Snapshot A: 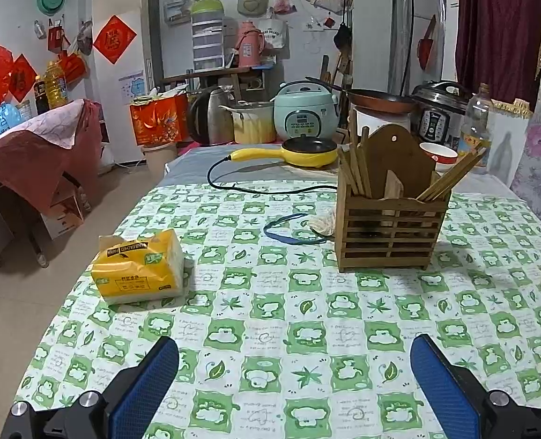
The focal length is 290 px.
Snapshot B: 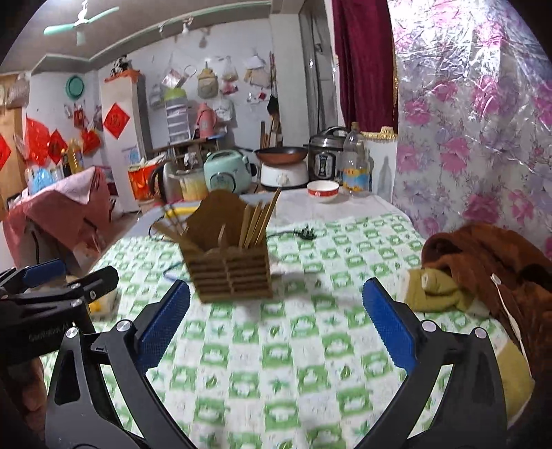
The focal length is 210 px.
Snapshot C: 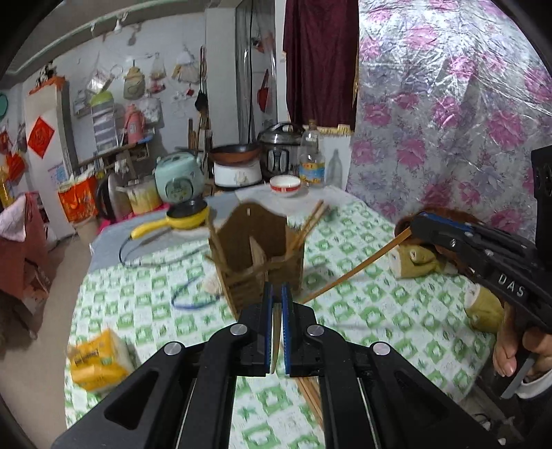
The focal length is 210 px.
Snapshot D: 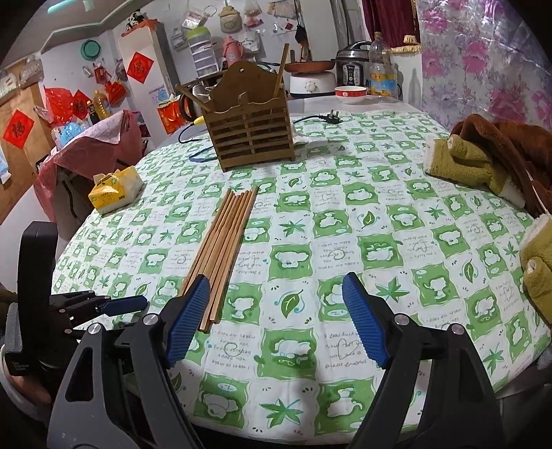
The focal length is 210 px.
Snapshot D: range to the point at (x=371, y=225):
8.8 inches
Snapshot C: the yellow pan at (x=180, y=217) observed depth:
24.6 inches
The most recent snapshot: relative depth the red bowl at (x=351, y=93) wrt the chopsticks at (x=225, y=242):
14.1 inches
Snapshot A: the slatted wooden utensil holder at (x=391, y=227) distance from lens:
14.0 inches
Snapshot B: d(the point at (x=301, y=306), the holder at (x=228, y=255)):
6.0 inches
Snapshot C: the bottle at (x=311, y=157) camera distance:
32.7 inches
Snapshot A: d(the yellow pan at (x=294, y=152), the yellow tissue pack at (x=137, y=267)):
19.6 inches
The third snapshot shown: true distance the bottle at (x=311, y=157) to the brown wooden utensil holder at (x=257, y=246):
24.5 inches
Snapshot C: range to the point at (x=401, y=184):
25.5 inches
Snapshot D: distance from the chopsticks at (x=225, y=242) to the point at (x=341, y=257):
5.3 inches
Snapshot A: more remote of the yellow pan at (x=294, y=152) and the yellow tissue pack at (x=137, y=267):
The yellow pan
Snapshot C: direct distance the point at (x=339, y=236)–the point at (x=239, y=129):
78.2 inches
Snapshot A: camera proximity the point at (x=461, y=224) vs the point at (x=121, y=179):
The point at (x=461, y=224)
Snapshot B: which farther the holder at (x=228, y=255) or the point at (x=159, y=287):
The point at (x=159, y=287)
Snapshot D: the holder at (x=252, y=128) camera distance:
13.2 inches
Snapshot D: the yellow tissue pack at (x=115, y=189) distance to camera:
14.3 inches
